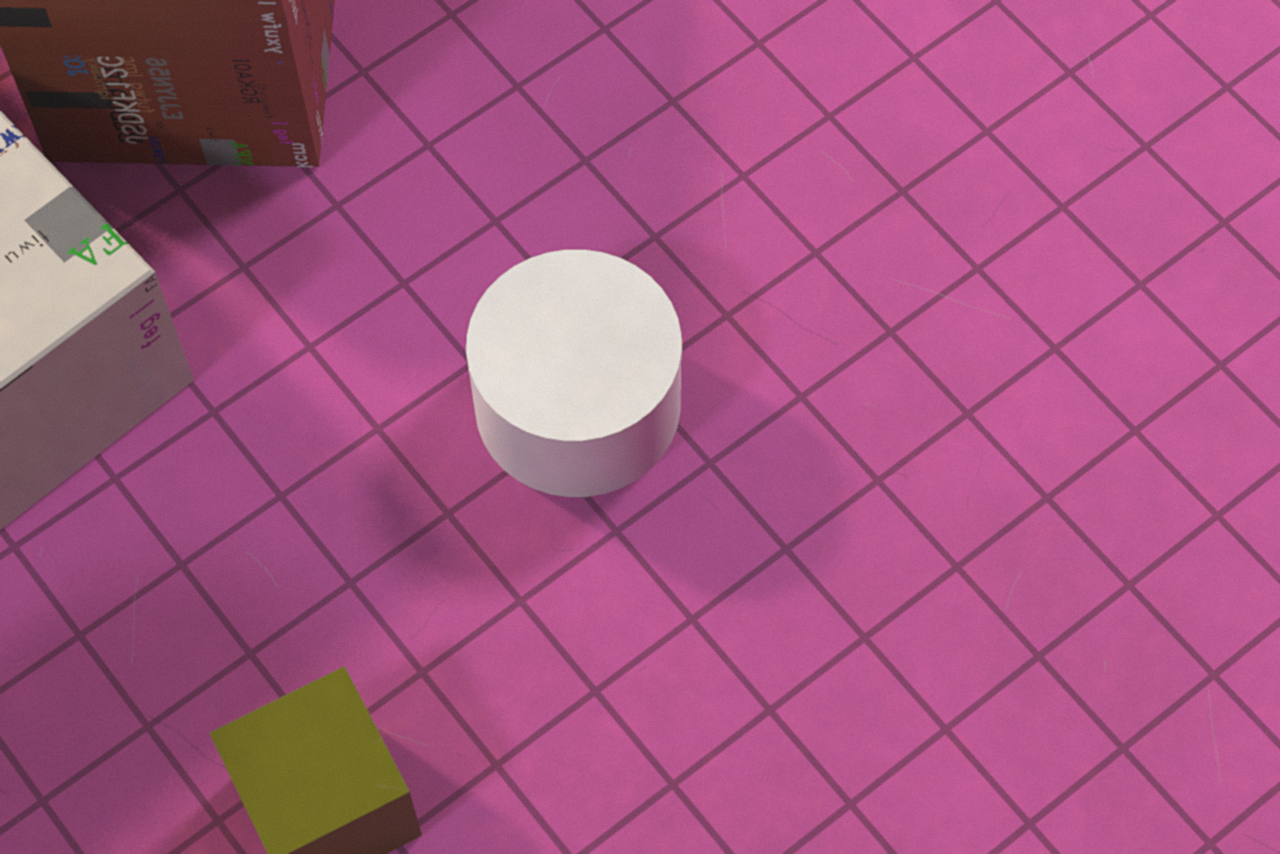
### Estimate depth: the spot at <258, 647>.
55.9 cm

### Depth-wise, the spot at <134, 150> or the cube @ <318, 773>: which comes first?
the cube @ <318, 773>

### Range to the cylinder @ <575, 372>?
55.4 cm

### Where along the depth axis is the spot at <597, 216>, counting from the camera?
60.5 cm

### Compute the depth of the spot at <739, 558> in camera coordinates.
56.7 cm

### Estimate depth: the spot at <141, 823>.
54.2 cm

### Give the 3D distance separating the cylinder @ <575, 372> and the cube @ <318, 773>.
10.3 cm

